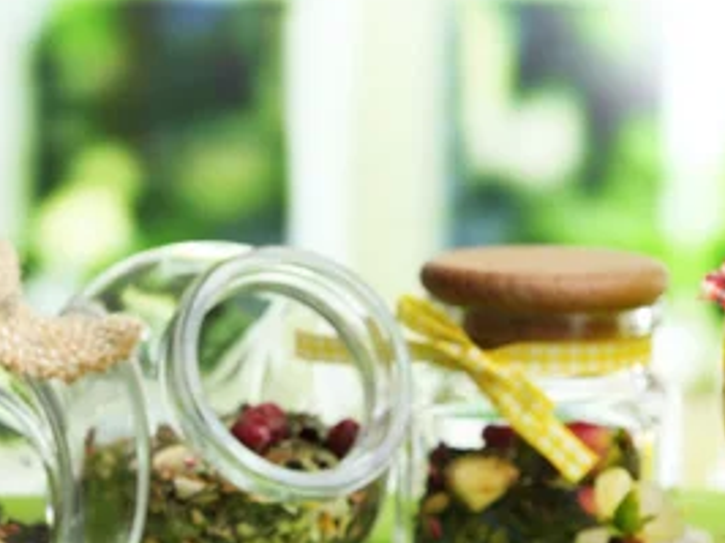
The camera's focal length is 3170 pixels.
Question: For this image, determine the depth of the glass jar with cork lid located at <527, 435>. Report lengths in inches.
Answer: ~32.9 inches

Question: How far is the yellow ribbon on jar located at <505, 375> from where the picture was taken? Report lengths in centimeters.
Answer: ~84.0 centimeters

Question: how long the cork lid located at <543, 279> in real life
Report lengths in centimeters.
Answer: ~6.5 centimeters

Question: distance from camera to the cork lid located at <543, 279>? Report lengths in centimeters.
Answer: ~83.8 centimeters

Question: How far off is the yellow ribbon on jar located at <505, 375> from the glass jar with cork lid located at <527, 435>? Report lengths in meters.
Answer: ~0.017 meters

